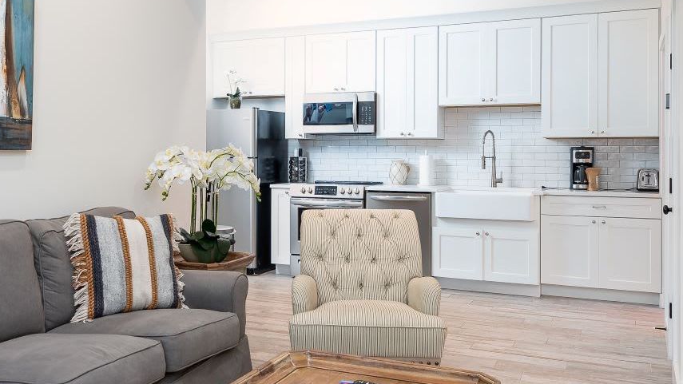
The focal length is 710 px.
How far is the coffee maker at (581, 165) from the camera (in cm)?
623.4
